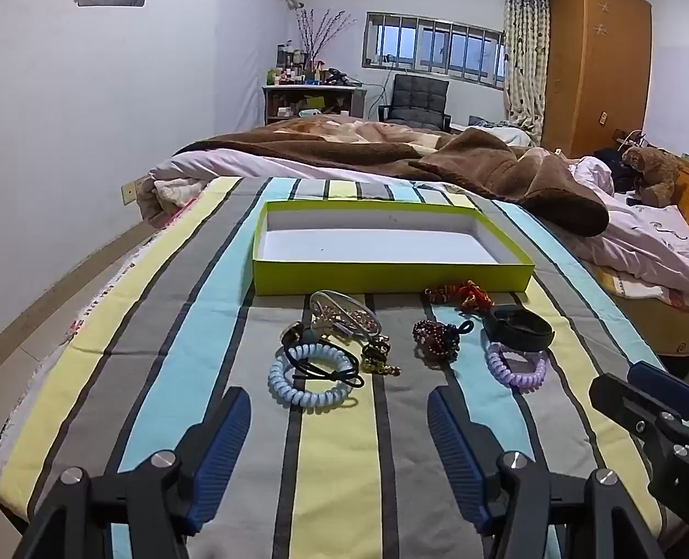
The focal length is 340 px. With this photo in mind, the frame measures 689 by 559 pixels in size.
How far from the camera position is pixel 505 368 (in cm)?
22.0

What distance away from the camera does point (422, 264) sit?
11.25 inches

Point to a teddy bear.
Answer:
(653, 171)

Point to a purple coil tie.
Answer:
(515, 366)

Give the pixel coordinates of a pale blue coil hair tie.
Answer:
[309,382]

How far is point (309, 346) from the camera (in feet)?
0.75

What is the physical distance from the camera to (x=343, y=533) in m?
0.13

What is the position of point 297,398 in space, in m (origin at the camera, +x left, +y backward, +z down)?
(0.028, -0.190, 0.070)

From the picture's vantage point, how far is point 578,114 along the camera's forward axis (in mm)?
1537

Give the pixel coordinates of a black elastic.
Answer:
(331, 366)

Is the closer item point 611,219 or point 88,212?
point 611,219

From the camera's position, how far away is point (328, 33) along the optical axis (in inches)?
90.67

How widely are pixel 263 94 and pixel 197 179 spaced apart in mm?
1985

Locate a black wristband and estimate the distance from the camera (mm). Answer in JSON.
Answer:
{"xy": [524, 330], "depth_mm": 233}

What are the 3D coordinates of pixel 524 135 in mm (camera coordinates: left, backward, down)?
(-1363, -2143, -1116)

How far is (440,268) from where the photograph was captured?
29.1cm

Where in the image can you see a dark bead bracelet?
(433, 341)

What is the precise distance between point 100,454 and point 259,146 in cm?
81.2

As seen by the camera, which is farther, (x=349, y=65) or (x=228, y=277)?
(x=349, y=65)

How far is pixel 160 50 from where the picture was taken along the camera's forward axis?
3.828ft

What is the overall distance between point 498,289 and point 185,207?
0.43 meters

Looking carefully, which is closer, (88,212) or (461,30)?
(88,212)

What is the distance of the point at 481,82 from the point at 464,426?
3.02m
